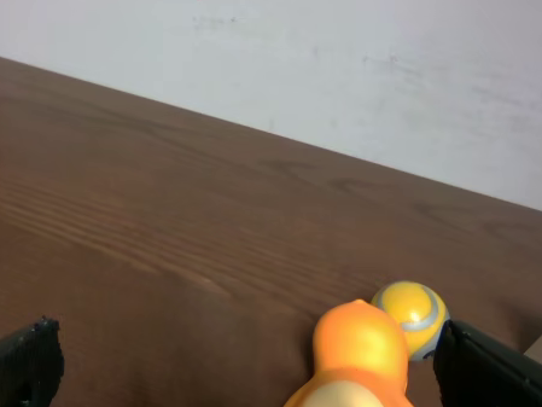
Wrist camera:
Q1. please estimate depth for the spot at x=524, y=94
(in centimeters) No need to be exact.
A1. 54 cm or so.

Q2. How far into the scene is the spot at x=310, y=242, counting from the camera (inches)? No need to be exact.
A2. Close to 16 in.

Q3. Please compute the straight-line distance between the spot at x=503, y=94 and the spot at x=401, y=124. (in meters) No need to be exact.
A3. About 0.13 m apart.

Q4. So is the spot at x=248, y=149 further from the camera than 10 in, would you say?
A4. yes

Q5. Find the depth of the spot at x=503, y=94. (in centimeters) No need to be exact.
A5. Around 54 cm.

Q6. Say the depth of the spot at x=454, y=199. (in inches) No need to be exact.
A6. It's about 23 in away.

